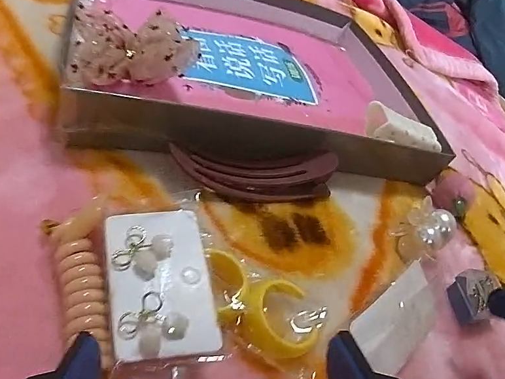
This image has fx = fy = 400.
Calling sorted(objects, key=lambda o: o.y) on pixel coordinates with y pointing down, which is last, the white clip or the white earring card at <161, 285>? the white earring card
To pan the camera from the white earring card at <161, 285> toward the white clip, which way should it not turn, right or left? left
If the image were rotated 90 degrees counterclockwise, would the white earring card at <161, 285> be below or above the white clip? below
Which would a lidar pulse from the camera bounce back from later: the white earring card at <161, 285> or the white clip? the white clip
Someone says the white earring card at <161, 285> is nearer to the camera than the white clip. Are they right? yes
